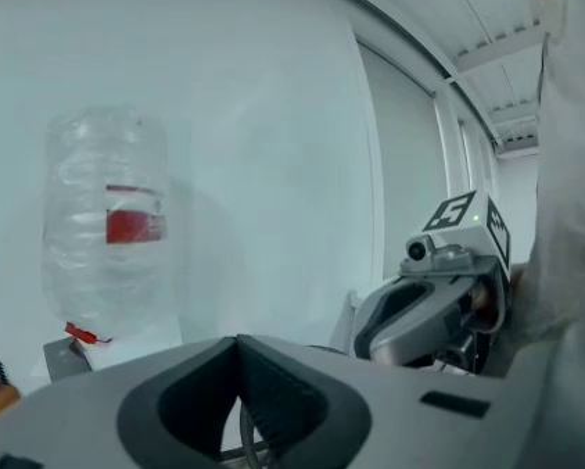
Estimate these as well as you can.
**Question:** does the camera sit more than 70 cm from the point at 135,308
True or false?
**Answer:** false

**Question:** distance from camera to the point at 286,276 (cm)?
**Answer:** That's 77.2 cm.

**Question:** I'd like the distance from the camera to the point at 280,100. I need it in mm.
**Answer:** 757 mm from the camera.

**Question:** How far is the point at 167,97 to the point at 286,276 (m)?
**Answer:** I'd say 0.757 m.

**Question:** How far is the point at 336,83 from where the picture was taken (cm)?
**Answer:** 93.0 cm or so.

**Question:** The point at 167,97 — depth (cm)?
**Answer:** About 52.7 cm from the camera.

